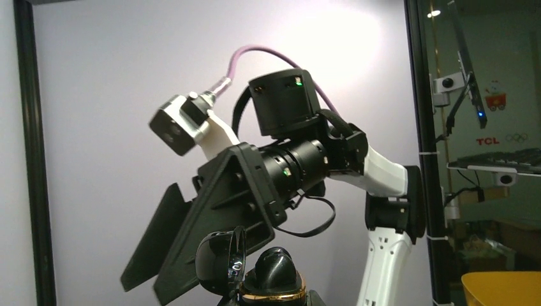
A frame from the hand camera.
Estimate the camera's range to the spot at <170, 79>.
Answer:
From the lens, the spot at <170, 79> is about 73.3 cm away.
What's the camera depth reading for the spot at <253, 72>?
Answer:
The camera sees the spot at <253, 72> at a depth of 71.9 cm.
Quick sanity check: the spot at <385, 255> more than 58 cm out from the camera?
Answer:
no
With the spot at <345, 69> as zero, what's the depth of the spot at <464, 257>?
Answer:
The additional distance from the camera to the spot at <464, 257>, beyond the spot at <345, 69>, is 190.8 cm.
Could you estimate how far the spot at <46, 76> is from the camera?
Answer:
The range from the camera to the spot at <46, 76> is 75.3 cm.
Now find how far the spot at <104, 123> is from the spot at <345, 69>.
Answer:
A string stretched from the spot at <345, 69> to the spot at <104, 123> would measure 65.1 cm.
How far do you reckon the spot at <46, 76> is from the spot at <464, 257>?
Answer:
The real-world distance between the spot at <46, 76> and the spot at <464, 257> is approximately 329.6 cm.
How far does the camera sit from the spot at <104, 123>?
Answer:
Relative to the camera, the spot at <104, 123> sits at a depth of 74.1 cm.
